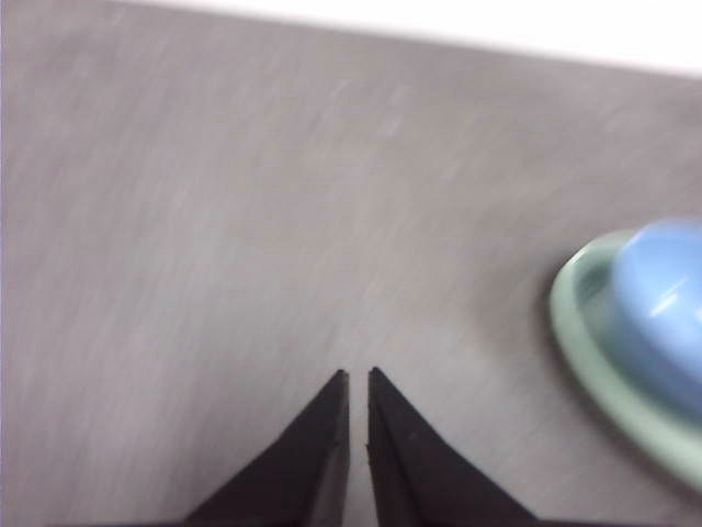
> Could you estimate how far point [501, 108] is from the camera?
approx. 55.0 centimeters
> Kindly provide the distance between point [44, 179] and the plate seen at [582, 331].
approx. 36.0 centimeters
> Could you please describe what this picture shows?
A blurry view of a grey-brown surface with a blue, rounded object on a pale green dish at the right edge, and dark gripper fingers at the bottom.
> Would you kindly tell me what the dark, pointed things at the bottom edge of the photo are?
Gripper fingers
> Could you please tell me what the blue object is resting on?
A pale green dish
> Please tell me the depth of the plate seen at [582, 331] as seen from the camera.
approx. 29.6 centimeters
